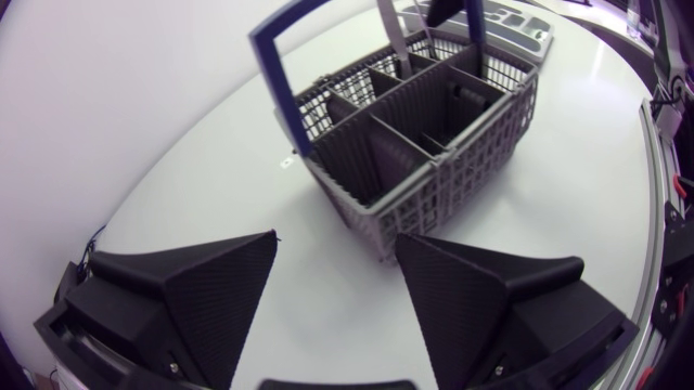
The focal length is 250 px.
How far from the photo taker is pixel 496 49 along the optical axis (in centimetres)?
21.6

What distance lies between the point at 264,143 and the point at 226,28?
1.228 ft

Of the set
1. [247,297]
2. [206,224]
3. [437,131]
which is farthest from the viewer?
[206,224]

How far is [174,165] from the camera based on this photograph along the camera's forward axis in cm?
47.4

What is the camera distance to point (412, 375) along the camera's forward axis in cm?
15.1

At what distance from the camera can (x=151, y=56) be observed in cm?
40.4

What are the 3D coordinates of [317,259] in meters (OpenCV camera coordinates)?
(-0.021, 0.087, 0.248)

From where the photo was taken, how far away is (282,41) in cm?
62.6

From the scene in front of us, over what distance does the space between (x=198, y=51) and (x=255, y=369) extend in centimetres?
64.7

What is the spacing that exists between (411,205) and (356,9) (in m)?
0.834

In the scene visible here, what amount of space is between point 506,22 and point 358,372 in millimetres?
699

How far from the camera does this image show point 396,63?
0.281m

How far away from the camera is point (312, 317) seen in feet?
0.690

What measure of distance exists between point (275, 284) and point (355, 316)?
0.094 m

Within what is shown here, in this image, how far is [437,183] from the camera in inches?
6.57

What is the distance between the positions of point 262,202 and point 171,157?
14.15 inches

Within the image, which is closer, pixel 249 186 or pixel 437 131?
pixel 437 131

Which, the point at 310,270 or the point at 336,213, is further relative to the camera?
the point at 336,213

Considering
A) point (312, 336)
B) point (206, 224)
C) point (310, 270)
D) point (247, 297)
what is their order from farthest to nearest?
1. point (206, 224)
2. point (310, 270)
3. point (312, 336)
4. point (247, 297)

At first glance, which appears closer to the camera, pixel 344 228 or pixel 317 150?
pixel 317 150

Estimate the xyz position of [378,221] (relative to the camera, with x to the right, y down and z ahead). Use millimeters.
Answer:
(27, 29, 155)

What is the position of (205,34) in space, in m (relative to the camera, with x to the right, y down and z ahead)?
(-0.326, -0.355, 0.472)

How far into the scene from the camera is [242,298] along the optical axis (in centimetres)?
7.4
